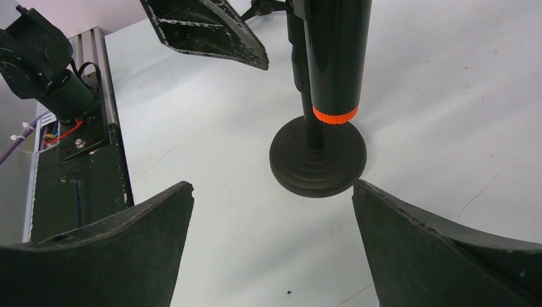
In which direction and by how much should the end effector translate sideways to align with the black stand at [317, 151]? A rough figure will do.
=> It comes to 2 inches right.
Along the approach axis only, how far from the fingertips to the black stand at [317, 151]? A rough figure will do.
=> It's 5 inches.
